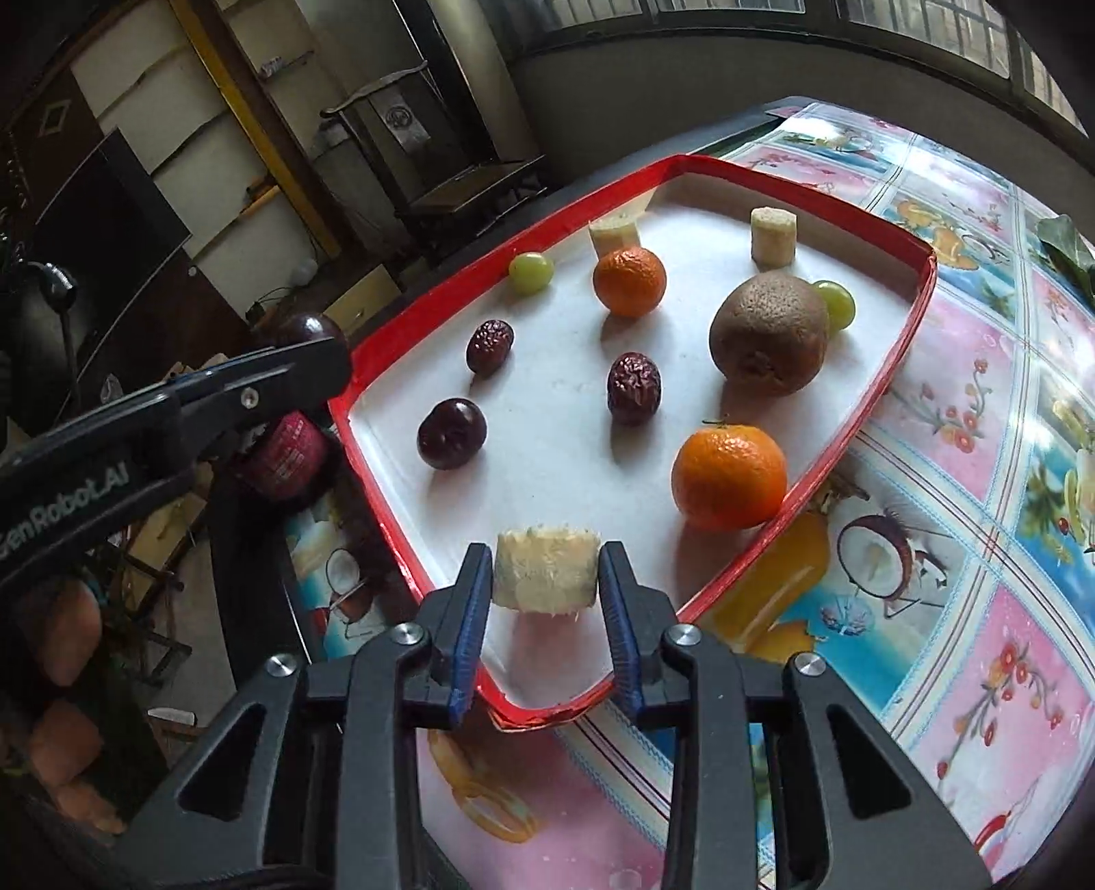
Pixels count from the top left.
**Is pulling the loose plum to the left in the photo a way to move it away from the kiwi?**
Yes

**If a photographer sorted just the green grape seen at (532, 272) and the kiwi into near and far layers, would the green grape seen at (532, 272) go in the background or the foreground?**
The background

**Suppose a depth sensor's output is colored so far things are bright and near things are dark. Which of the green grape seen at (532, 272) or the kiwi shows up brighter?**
The green grape

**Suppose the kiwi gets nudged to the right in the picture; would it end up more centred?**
No

